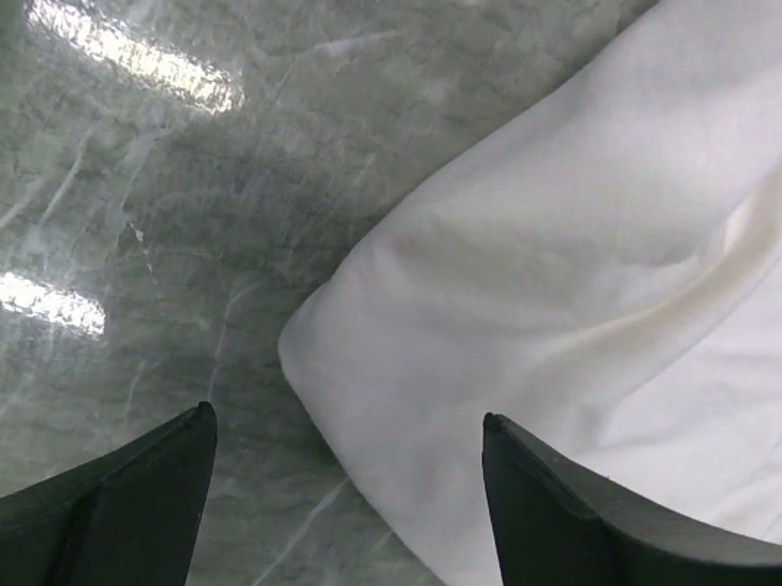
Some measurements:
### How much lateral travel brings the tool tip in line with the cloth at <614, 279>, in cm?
8.2 cm to the right

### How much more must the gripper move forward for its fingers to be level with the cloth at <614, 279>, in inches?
2.1 in

